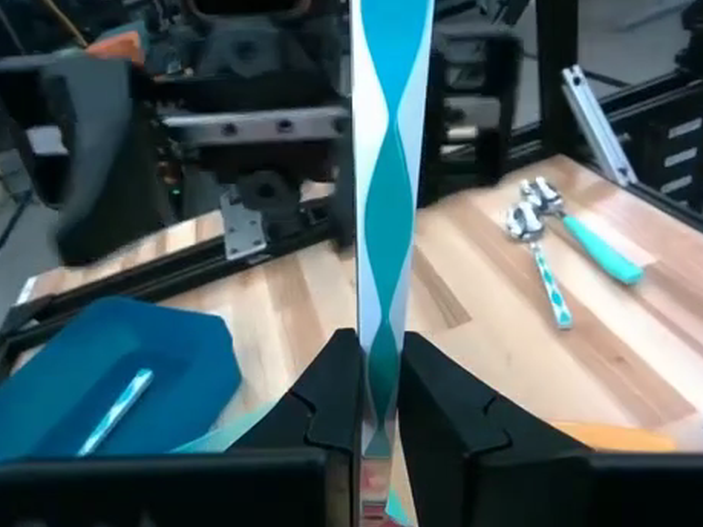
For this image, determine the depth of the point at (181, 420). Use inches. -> Depth: 15.4 inches.
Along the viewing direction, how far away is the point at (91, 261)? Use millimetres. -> 119 millimetres or so.
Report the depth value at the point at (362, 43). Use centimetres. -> Close to 7.4 centimetres.
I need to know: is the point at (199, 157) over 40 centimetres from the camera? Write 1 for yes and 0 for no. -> 0
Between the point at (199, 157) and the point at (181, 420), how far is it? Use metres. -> Approximately 0.273 metres.
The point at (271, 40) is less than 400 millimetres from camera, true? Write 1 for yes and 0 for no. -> 1
